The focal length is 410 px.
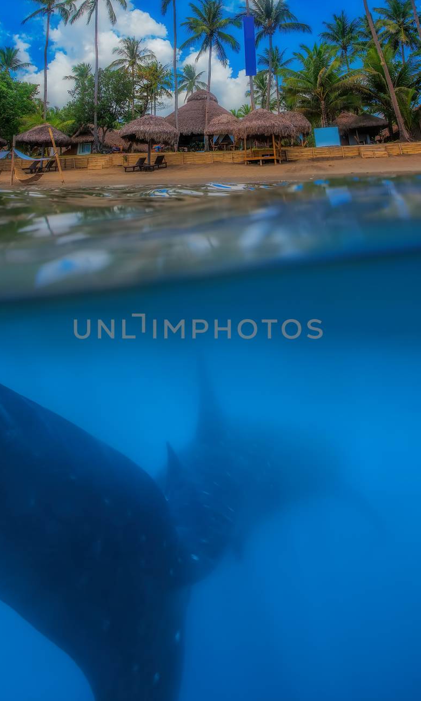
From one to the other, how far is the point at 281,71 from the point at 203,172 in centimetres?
1464

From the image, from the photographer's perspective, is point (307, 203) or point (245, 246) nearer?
point (245, 246)

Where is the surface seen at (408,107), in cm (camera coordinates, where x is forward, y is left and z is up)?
(2720, -1320, 1625)

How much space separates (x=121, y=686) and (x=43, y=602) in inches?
18.8

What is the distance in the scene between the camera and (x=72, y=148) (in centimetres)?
3487

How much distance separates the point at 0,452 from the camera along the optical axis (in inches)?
70.2

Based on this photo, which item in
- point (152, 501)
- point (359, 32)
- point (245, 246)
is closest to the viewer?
point (152, 501)

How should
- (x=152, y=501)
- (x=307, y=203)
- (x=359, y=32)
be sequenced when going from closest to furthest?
(x=152, y=501)
(x=307, y=203)
(x=359, y=32)

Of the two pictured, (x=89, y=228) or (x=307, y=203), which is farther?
(x=307, y=203)

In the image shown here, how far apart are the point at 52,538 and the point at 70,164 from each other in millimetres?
25741

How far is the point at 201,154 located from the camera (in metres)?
23.1

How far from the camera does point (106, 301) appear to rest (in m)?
4.74

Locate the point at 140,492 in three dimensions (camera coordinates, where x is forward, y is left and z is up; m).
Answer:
(2.34, 0.39, -0.78)

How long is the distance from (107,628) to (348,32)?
4361cm

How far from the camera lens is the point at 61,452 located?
6.92ft

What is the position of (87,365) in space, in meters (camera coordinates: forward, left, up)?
(5.32, 1.59, -0.19)

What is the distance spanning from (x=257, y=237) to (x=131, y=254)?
4.90 feet

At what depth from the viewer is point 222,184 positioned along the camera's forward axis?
1341 cm

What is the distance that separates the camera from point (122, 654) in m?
1.87

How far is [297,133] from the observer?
22050 millimetres

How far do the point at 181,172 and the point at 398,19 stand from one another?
2379 centimetres

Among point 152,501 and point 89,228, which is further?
point 89,228

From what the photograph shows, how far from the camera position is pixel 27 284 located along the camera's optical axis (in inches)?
167
